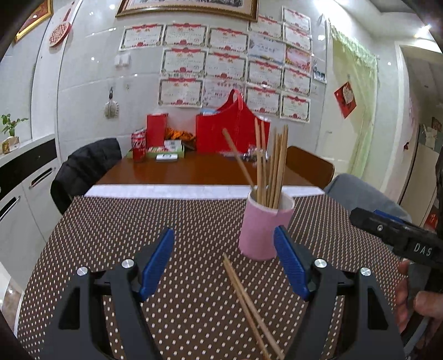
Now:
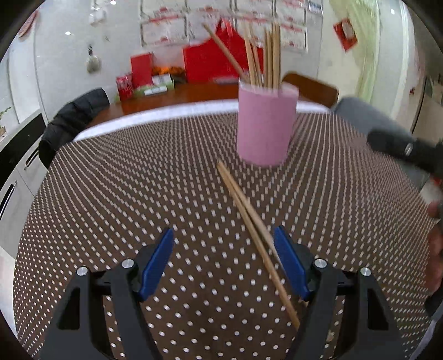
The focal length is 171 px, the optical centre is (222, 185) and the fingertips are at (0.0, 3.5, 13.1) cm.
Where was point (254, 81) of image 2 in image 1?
[259, 199]
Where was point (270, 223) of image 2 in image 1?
[260, 307]
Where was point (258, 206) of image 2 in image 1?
[252, 294]
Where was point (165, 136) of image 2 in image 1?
[175, 215]
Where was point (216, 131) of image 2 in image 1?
[221, 219]
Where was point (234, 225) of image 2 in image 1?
[233, 308]
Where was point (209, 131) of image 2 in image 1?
[215, 218]
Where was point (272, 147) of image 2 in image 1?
[268, 247]
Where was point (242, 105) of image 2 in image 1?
[248, 212]
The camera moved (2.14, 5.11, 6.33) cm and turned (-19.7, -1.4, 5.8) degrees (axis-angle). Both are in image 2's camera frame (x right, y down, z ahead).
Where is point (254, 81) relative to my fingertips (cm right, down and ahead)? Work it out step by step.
In image 1: (259, 199)
Lens distortion: too large to triangulate
Estimated depth ≈ 21.0 cm
Right of the camera ≈ 4.5 cm
Down from the camera ≈ -14.9 cm
Offset = (right, down, depth) - fingertips = (4.5, -14.9, 21.0) - (0.0, 3.5, 13.1) = (4.5, -18.4, 7.9) cm
Would closing now pinch that exact spot? no
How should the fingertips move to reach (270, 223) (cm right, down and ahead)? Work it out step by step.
In image 1: (260, 307)
Lens distortion: too large to triangulate
Estimated depth ≈ 17.3 cm
Right of the camera ≈ 5.0 cm
Down from the camera ≈ 4.0 cm
Offset = (right, down, depth) - fingertips = (5.0, 4.0, 17.3) - (0.0, 3.5, 13.1) = (5.0, 0.5, 4.2) cm
Would closing now pinch that exact spot? no
